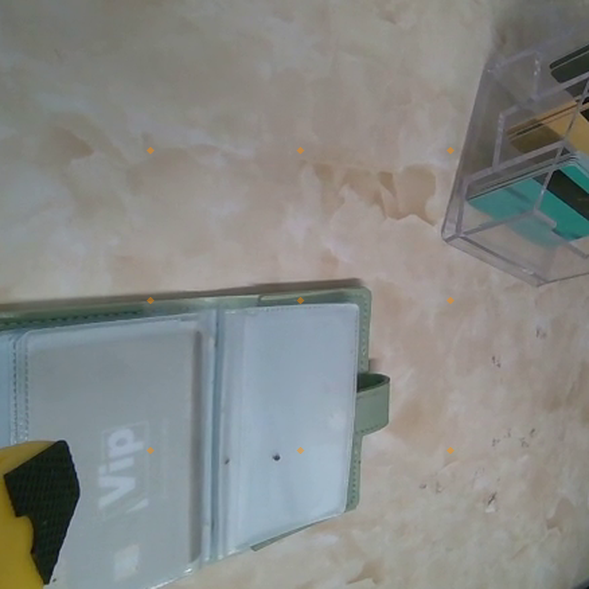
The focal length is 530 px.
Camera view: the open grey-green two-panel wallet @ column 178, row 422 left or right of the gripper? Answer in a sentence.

Measured against the claw, the open grey-green two-panel wallet @ column 178, row 422 lies left.

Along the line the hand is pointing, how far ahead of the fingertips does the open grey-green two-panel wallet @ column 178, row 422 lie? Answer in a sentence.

Along where the gripper points, the separation between its tips and the open grey-green two-panel wallet @ column 178, row 422 is 0.070m.

